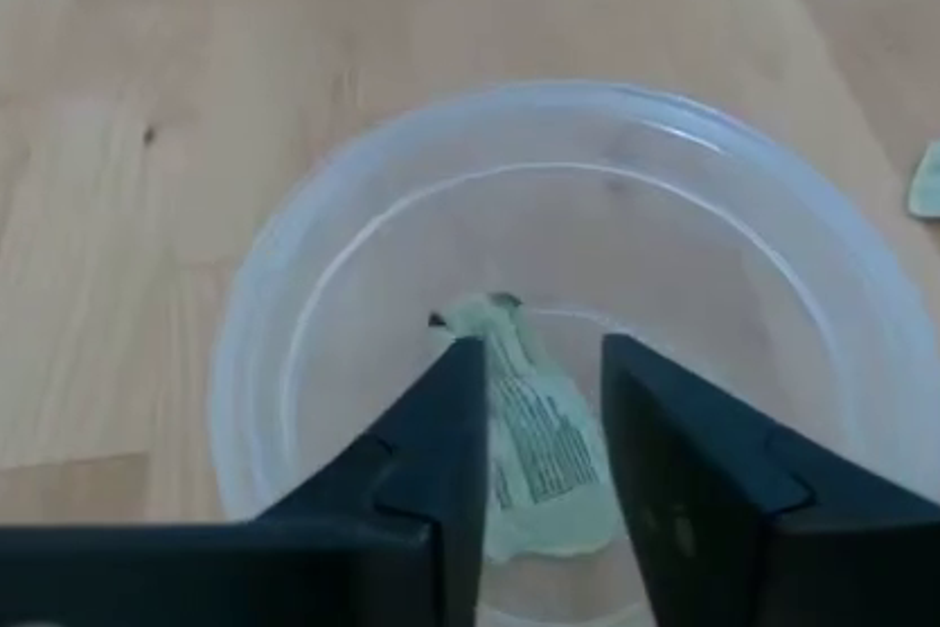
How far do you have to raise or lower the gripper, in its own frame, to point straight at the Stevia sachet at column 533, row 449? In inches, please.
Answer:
Down 1.0 in.
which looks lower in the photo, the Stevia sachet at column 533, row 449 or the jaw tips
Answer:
The Stevia sachet at column 533, row 449.
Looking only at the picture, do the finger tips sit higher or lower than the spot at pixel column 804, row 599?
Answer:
Higher.
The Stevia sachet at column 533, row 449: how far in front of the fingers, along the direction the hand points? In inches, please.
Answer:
~0.4 in.
